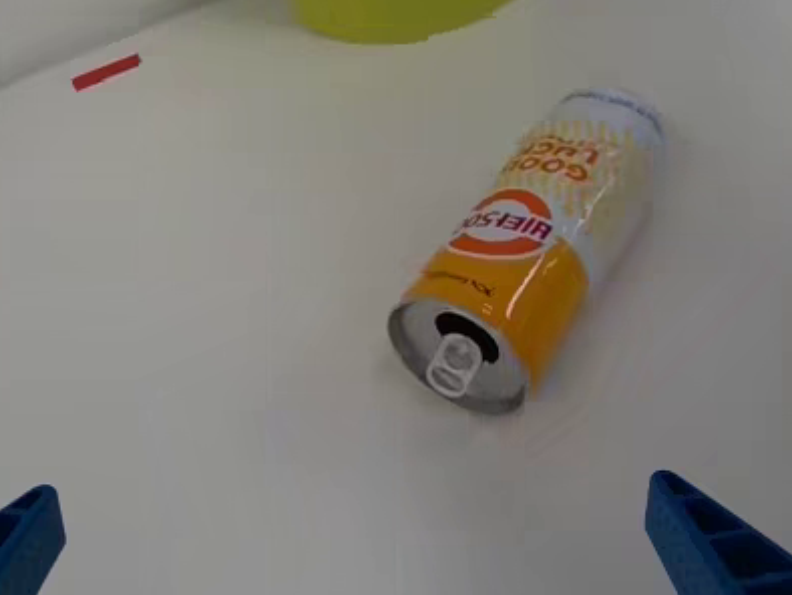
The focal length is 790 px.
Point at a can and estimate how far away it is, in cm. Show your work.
Position in the image: (503, 298)
Edges: (481, 202), (594, 287)
Span in the image = √((594 − 481)² + (287 − 202)²) = 141 px
Actual span ≈ 4.7 cm
Distance = focal length × actual span ÷ span in the image = 790 × 4.7 ÷ 141 = 26.3 cm
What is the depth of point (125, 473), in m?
0.28
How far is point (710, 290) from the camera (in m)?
0.29
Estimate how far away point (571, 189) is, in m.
0.27
